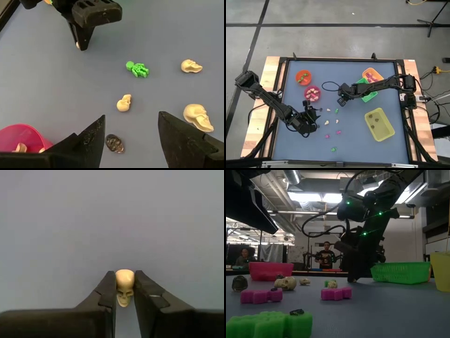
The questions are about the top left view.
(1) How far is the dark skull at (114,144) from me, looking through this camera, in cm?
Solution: ~19cm.
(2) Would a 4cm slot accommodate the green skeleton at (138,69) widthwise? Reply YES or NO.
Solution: YES.
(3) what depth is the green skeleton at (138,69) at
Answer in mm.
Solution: ~233mm.
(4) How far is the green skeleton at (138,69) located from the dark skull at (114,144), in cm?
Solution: ~10cm.
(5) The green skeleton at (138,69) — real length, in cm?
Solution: ~3cm.
